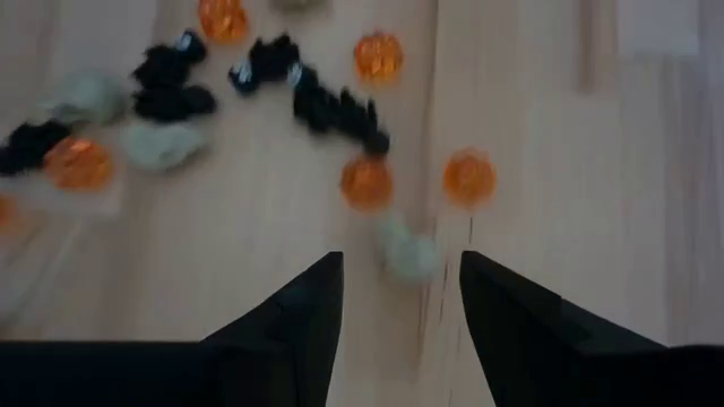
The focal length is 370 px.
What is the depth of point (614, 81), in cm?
18.1
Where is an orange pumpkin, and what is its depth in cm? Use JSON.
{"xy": [222, 27], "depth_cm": 17.2}
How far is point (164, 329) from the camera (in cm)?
15.6
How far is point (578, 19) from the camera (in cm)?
18.5
